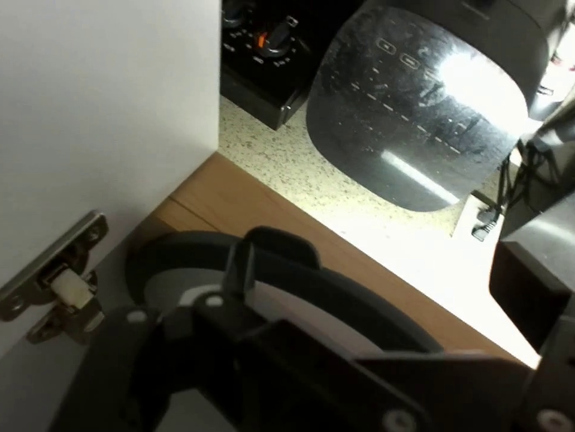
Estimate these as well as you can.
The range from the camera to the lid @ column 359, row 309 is 21.9 cm.
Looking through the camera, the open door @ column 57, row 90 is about 15.4 cm away.
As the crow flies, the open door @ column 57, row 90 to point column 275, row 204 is 16.7 cm.
